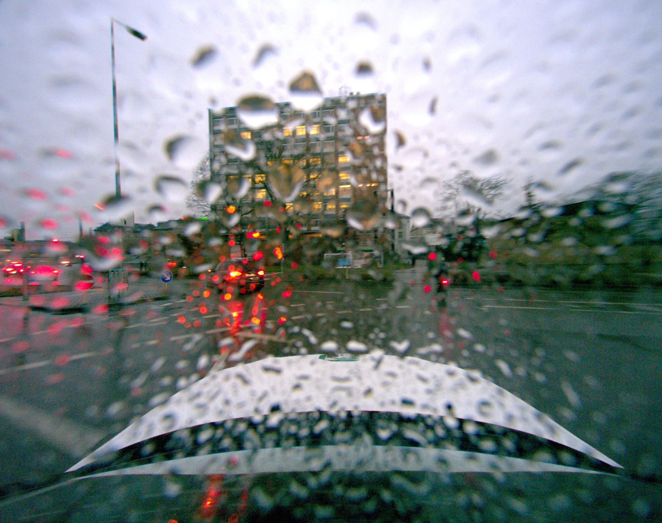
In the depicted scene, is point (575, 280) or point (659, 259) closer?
point (575, 280)

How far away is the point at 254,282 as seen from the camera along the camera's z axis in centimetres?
1199

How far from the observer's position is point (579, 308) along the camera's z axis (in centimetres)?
768

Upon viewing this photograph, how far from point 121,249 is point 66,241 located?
35411 mm

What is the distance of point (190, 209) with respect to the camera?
12.1 meters

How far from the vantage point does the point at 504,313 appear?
702cm

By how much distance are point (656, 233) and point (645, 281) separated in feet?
37.9

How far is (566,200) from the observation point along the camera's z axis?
2143cm

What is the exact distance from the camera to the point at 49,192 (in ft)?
30.5

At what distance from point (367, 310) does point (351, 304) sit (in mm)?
1130

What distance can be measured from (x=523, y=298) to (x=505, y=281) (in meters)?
6.92

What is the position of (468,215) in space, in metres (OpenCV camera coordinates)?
(24.35, -8.13, 45.40)

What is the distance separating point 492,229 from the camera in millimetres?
37768

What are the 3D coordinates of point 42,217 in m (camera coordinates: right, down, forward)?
(-9.94, -1.41, 8.38)

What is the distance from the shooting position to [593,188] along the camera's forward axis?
20.5 meters

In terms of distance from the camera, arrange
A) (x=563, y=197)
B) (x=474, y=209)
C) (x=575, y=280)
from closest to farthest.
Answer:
(x=575, y=280) → (x=563, y=197) → (x=474, y=209)

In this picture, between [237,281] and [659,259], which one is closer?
[237,281]

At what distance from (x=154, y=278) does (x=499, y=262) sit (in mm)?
40203

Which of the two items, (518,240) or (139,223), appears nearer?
(139,223)

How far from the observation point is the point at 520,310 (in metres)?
7.55

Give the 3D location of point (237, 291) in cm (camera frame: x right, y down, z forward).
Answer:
(-460, 144, 1163)

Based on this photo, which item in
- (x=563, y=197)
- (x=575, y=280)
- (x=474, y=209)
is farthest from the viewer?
(x=474, y=209)

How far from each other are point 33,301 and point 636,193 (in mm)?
34203
